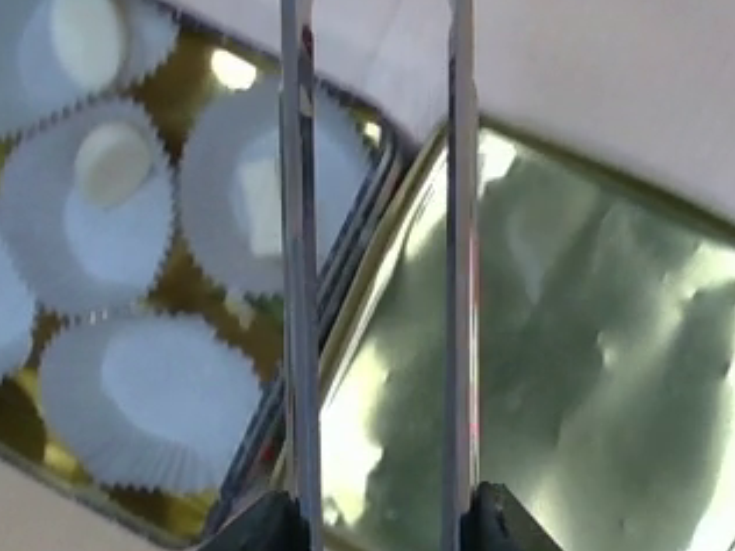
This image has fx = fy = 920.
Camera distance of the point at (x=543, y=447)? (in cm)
around 33.9 centimeters
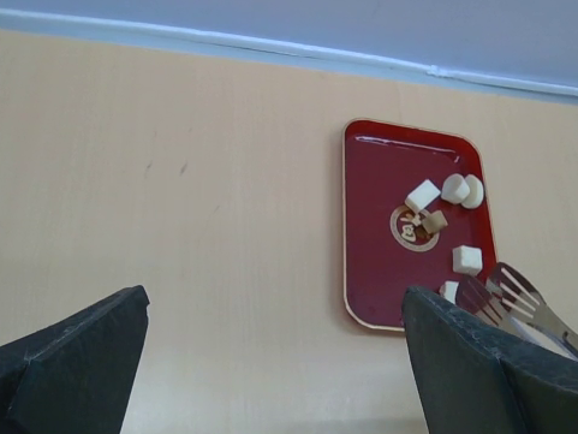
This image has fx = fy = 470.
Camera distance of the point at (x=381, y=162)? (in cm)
around 52.8 centimeters
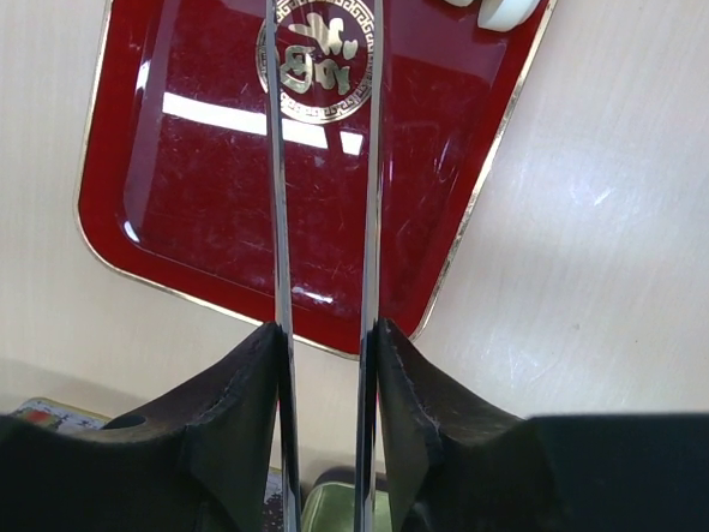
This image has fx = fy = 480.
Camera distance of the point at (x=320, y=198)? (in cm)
around 21.9 centimeters
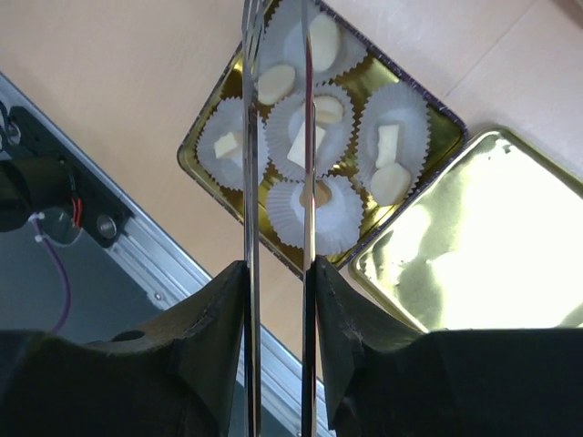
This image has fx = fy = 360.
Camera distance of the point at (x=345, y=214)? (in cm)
around 30.1 centimeters
